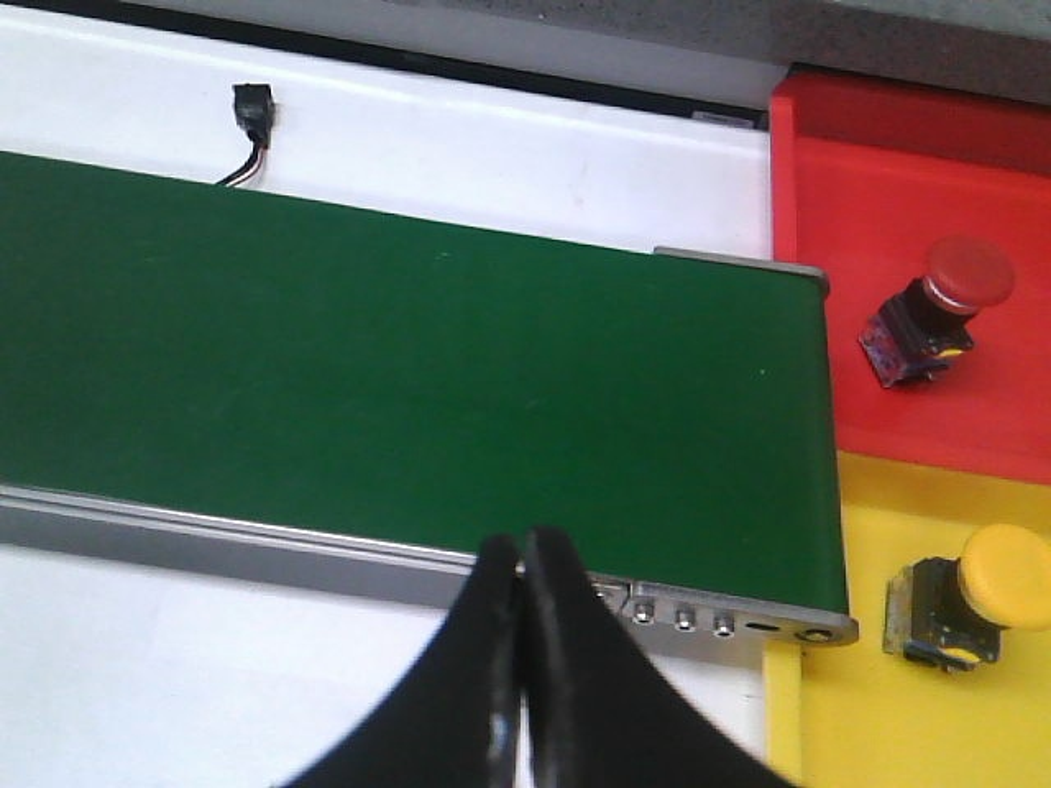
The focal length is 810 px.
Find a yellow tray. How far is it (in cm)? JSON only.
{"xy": [859, 718], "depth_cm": 32.8}
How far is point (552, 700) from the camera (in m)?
0.07
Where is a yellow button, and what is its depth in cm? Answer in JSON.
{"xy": [1005, 562], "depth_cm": 28.7}
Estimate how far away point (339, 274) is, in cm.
33.8
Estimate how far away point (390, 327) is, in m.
0.33
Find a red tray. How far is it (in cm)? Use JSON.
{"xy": [889, 168], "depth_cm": 49.6}
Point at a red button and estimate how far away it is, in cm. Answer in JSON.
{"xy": [969, 270], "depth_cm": 35.7}
